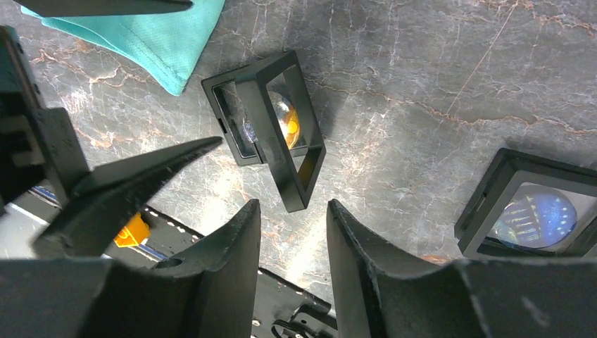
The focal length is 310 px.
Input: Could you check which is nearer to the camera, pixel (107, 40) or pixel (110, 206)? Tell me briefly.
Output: pixel (110, 206)
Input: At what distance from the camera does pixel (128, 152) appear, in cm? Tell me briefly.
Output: Approximately 28.3cm.
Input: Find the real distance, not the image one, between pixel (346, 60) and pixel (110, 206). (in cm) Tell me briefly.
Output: Roughly 14.8cm.
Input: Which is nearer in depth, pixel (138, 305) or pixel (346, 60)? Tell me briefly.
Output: Looks like pixel (138, 305).
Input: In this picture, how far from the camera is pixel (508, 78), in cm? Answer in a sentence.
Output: I'd say 16.5cm.
